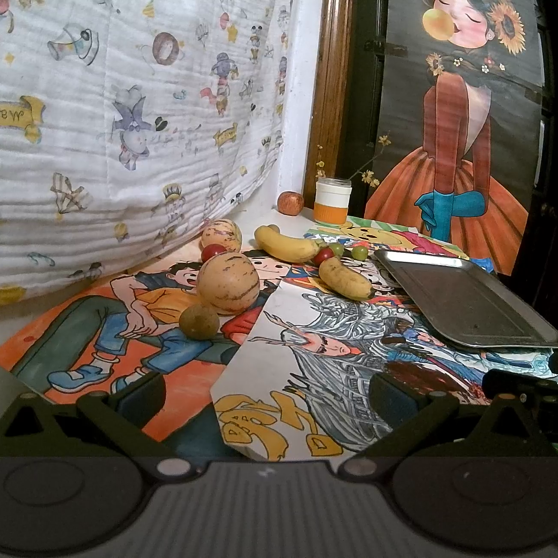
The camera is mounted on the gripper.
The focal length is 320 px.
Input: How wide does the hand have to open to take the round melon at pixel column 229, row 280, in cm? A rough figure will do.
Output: 5 centimetres
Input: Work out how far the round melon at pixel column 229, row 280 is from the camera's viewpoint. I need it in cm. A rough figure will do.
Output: 25 centimetres
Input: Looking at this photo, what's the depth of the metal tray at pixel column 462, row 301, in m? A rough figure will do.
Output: 0.36 metres
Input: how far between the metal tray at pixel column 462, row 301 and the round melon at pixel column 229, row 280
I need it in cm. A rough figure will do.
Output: 31 centimetres
